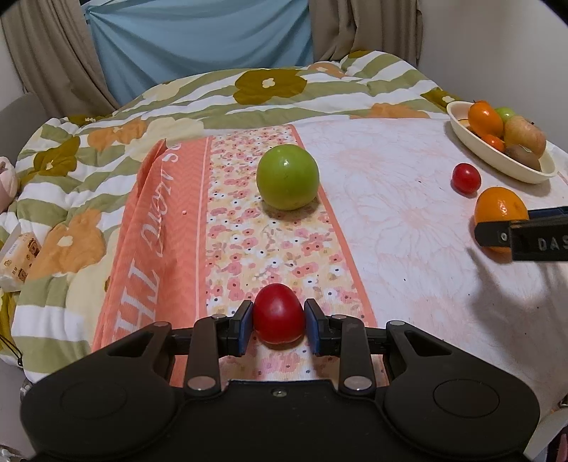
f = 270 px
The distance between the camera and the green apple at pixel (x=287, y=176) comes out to 194 mm.
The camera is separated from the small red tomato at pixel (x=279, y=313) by 137 mm.
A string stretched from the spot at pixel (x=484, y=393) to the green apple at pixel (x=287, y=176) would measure 181 mm.
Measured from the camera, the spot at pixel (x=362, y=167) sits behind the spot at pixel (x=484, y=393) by 213 mm.
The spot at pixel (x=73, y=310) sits 387 mm from the camera.
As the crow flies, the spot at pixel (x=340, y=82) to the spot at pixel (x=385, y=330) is 900 mm.
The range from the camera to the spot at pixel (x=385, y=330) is 102 mm.
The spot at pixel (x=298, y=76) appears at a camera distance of 798 mm.
